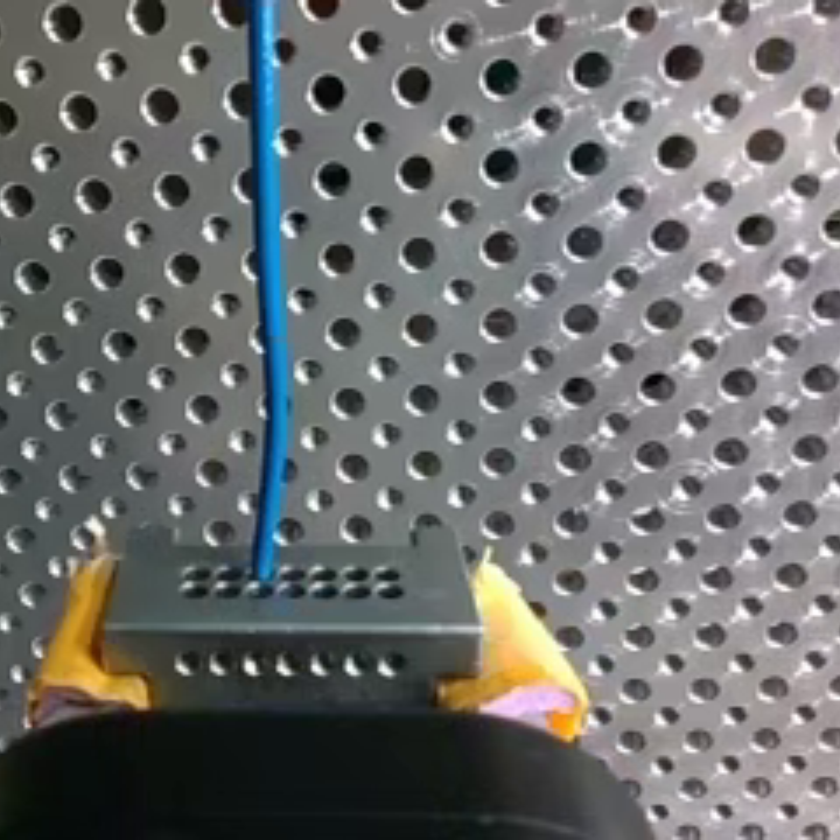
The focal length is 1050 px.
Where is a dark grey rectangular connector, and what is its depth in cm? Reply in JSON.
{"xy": [341, 635], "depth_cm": 11.5}
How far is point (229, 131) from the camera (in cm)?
25.5
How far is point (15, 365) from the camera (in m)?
0.29
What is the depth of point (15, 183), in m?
0.27
